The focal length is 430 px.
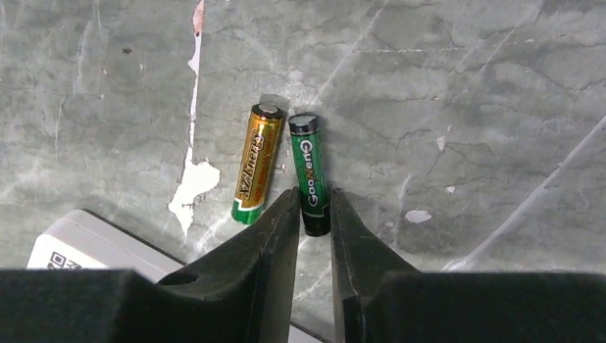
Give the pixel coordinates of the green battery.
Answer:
(308,164)

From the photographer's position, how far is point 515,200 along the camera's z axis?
0.141 m

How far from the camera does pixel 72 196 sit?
6.81 inches

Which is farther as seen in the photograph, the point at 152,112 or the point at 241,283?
the point at 152,112

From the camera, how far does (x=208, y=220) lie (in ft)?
0.546

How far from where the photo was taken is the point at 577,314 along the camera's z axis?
31 millimetres

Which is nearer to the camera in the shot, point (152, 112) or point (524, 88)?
point (524, 88)

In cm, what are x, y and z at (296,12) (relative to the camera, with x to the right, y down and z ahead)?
(-0.2, -4.8, 12.7)

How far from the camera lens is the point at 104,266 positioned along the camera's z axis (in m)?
0.158

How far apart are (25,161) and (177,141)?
6.4 centimetres

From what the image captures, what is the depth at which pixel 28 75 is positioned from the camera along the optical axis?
0.153 m

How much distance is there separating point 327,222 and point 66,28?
110mm

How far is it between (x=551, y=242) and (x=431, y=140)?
0.190ft

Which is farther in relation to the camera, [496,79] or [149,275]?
[149,275]

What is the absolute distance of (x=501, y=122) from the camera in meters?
0.130

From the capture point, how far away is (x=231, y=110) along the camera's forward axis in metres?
0.145

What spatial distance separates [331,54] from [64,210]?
0.412 ft

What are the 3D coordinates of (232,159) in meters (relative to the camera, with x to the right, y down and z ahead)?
(-0.025, -0.005, 0.153)
